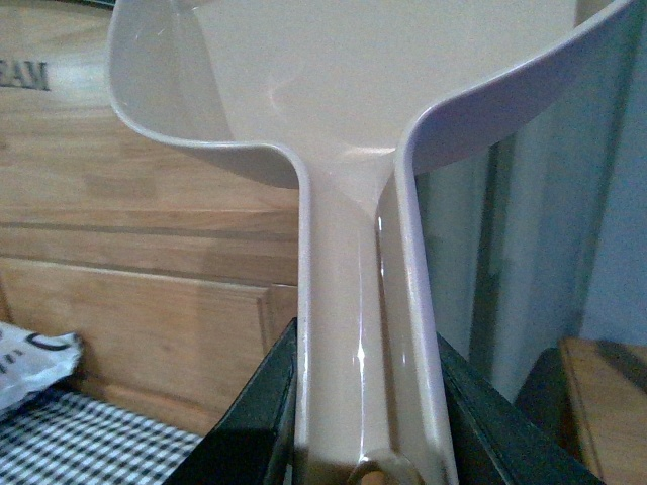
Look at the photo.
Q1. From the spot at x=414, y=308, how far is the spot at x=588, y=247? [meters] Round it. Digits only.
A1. 0.71

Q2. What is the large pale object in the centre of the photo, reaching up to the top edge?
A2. a plastic dustpan

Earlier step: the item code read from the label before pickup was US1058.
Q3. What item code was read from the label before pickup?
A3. The item code was US1058.

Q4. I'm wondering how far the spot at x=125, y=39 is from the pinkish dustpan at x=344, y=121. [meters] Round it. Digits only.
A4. 0.11

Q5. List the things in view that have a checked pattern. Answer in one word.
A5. Cloth

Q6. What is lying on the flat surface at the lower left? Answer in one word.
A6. Bag

